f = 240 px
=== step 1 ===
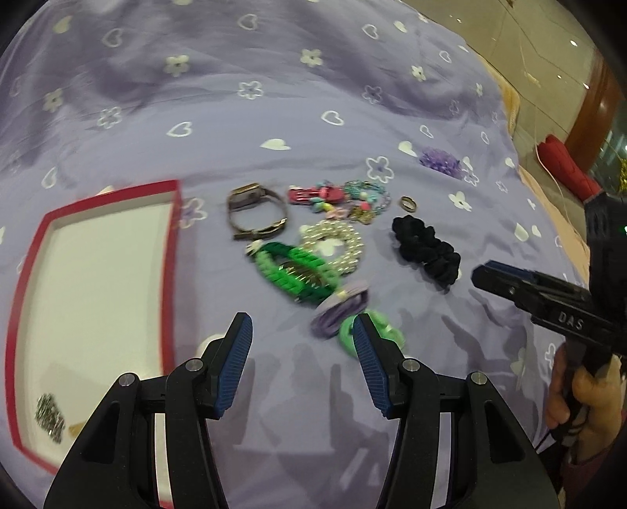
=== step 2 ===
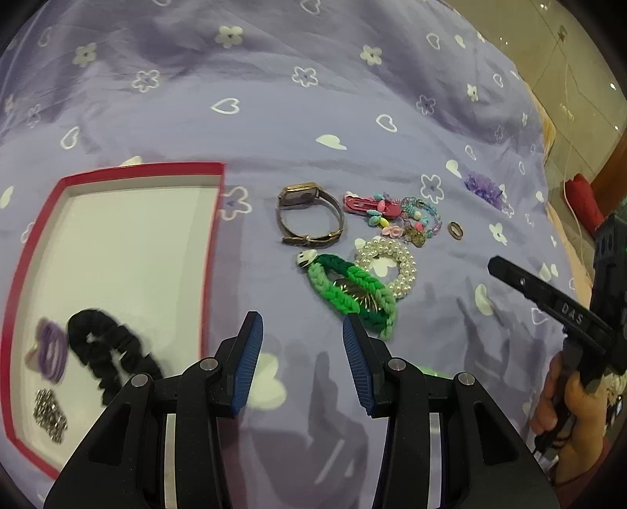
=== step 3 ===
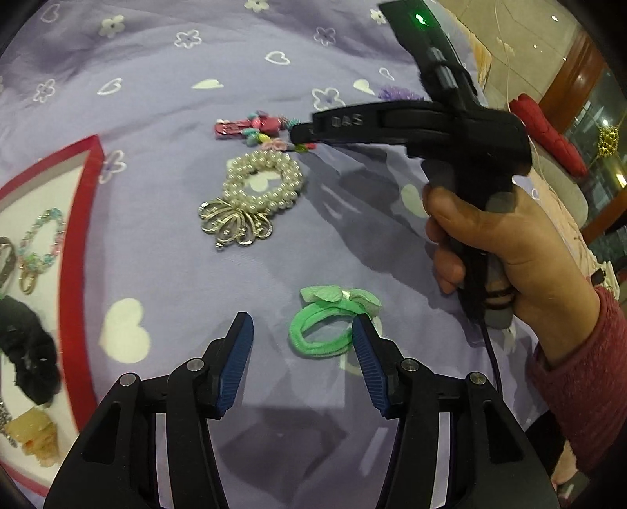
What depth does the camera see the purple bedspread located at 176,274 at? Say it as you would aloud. thirteen centimetres
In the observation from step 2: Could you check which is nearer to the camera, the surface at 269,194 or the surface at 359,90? the surface at 269,194
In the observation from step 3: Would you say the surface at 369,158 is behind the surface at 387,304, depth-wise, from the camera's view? yes
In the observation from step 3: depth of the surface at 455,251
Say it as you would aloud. thirteen centimetres
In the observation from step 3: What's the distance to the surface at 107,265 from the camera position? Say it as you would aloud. twelve centimetres
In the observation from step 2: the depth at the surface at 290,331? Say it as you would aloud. sixteen centimetres
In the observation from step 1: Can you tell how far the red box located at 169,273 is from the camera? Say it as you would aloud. seventeen centimetres
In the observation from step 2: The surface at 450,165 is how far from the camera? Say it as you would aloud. thirty-five centimetres
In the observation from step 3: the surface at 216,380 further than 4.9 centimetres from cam yes
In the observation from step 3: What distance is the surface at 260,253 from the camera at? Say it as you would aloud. fifteen centimetres
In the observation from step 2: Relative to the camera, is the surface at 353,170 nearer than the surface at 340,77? yes
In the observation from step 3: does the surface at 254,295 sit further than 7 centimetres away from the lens yes
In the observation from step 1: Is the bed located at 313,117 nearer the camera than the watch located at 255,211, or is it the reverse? the watch
